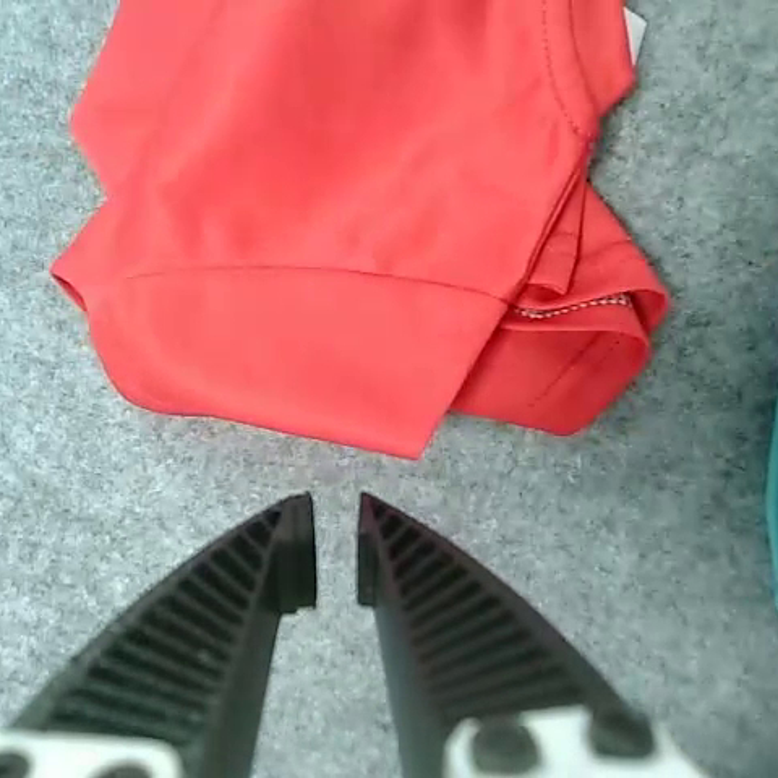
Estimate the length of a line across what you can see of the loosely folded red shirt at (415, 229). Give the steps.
Physical size ≈ 17.3 cm
Endpoints: (81, 229), (624, 229)
Size in pixels = 624 - 81 = 543 px
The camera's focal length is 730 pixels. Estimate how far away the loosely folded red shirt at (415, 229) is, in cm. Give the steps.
Depth = focal length * physical size / size in pixels = 730 * 17.3 / 543 = 23.3 cm
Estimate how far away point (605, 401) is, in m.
0.22
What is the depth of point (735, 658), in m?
0.22
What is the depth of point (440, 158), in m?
0.22
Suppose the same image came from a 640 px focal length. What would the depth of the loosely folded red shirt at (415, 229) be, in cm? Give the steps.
Depth = focal length * physical size / size in pixels = 640 * 17.3 / 543 = 20.4 cm
